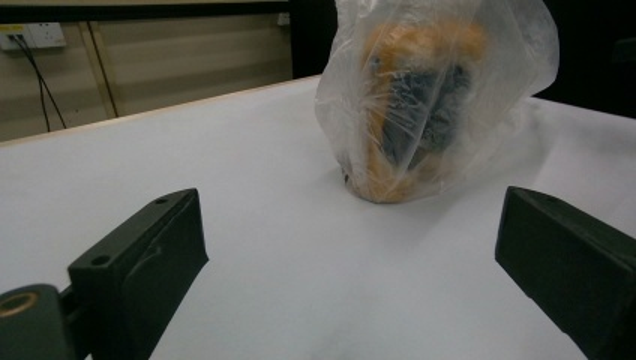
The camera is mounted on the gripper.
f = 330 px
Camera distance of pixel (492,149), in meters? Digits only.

0.366

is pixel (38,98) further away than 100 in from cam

No.

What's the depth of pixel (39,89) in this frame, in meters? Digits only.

1.185

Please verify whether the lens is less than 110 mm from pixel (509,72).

No.

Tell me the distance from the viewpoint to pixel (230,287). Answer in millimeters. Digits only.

201

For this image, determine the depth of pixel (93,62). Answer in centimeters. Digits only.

127.3

